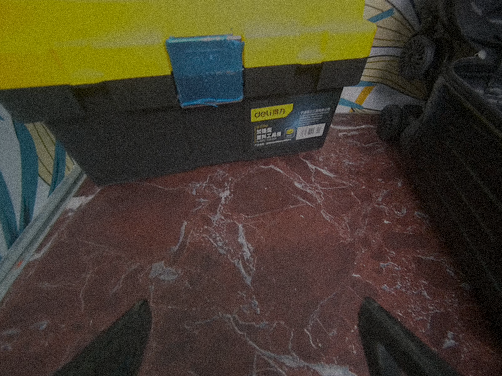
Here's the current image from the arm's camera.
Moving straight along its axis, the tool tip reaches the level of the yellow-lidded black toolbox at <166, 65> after 14.7 cm.
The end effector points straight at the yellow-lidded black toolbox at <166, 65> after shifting 7.8 cm left and 9.4 cm up.
